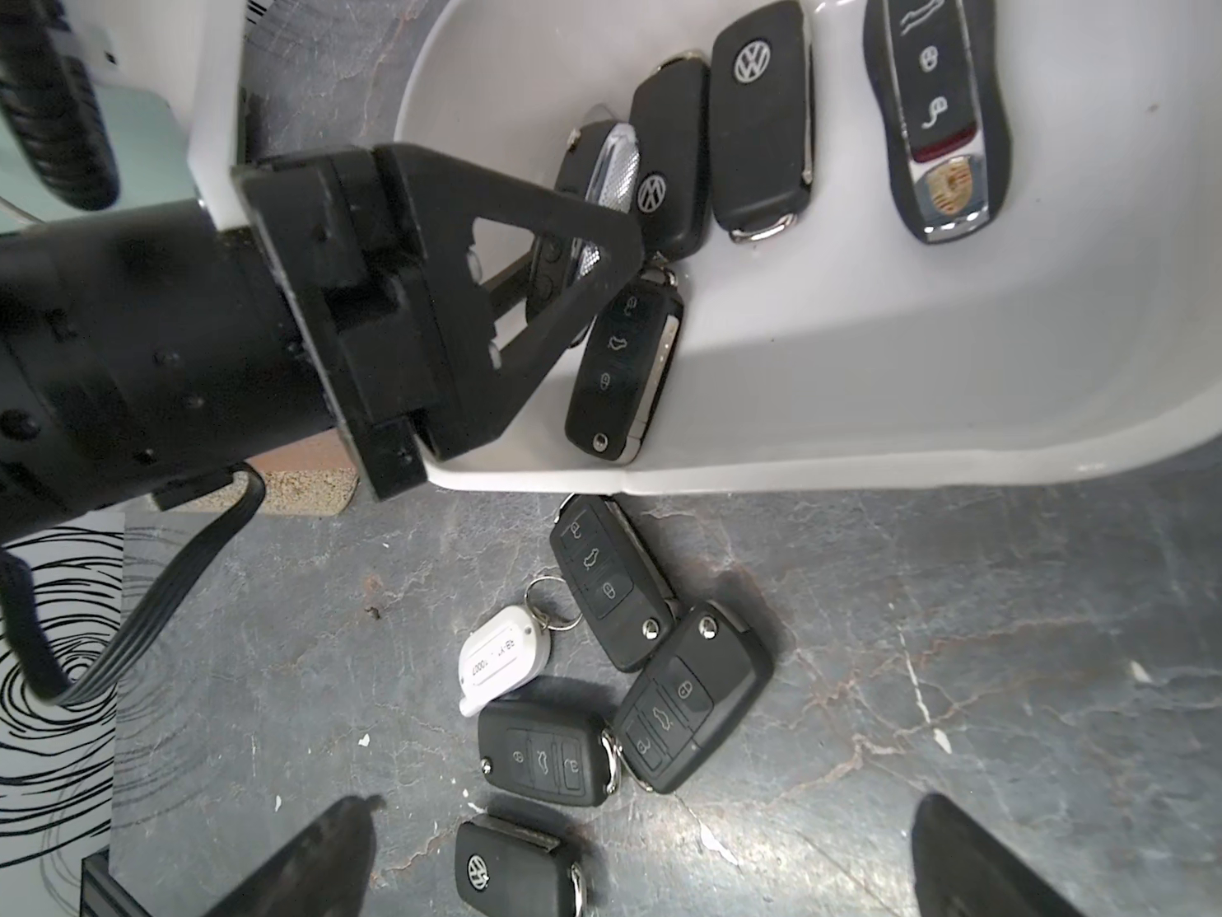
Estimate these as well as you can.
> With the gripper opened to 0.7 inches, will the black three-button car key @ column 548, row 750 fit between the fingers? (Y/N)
N
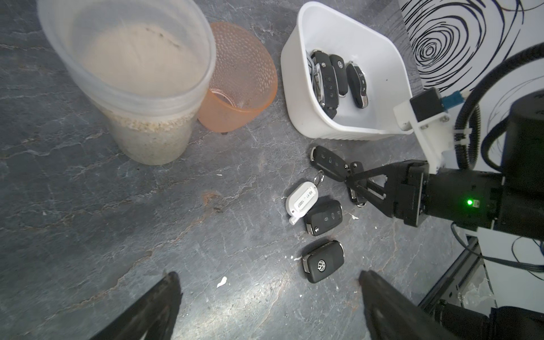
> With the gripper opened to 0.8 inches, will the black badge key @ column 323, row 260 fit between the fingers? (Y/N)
N
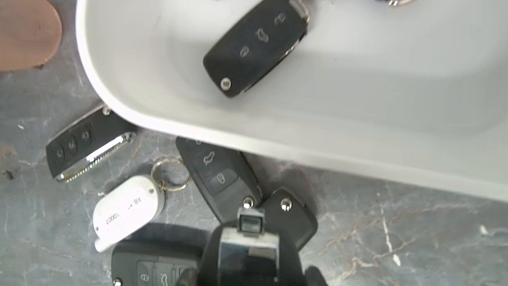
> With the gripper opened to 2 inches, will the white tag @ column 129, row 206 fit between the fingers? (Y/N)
Y
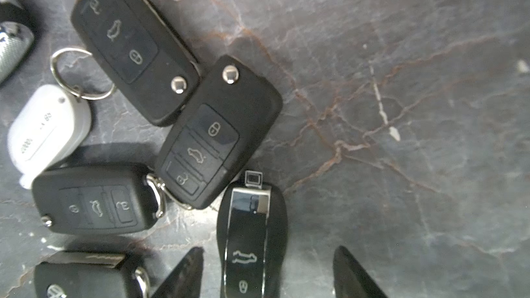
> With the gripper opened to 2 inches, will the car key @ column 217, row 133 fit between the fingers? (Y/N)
Y
